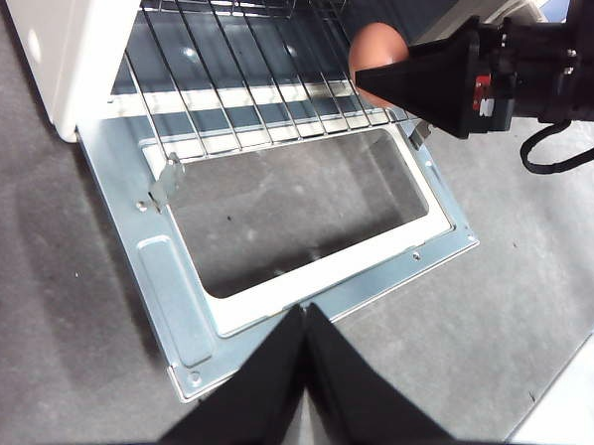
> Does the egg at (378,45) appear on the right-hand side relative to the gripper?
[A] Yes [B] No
[A]
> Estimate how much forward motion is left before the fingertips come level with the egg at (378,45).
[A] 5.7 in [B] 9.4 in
[B]
